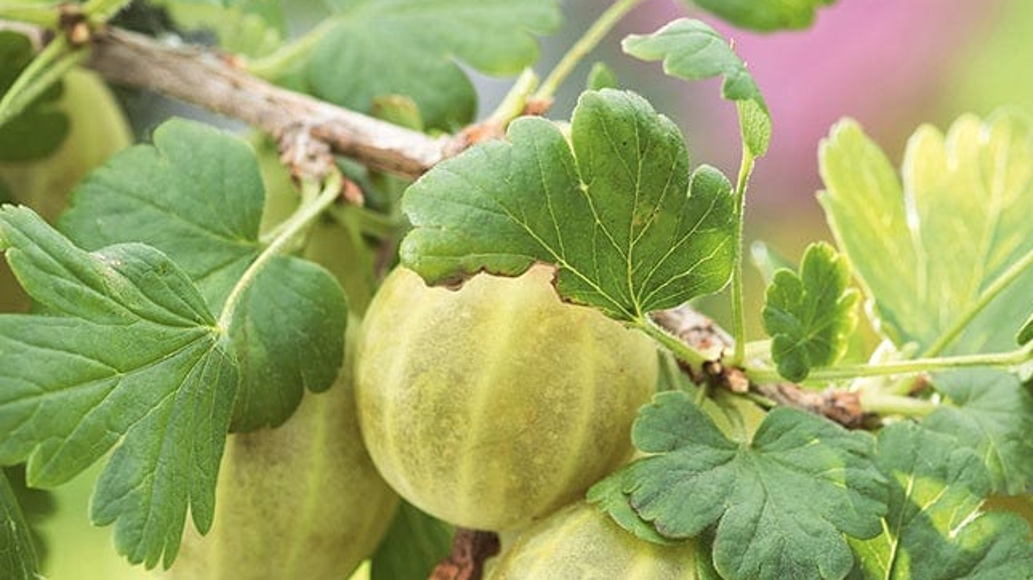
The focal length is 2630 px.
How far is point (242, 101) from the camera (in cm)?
20.0
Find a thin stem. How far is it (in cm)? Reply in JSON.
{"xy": [926, 364], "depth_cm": 18.2}
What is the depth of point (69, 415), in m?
0.165
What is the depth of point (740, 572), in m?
0.166
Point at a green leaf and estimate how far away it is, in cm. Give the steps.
Location: (580, 209)
Opposite edges: (404, 202), (731, 215)
Size in the image = √((731 − 404)² + (215 − 202)²) = 327 px
Physical size ≈ 2.1 cm
Depth = focal length × physical size ÷ size in the image = 2630 × 2.1 ÷ 327 = 16.9 cm
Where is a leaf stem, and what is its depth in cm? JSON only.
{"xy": [1020, 269], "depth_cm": 18.8}
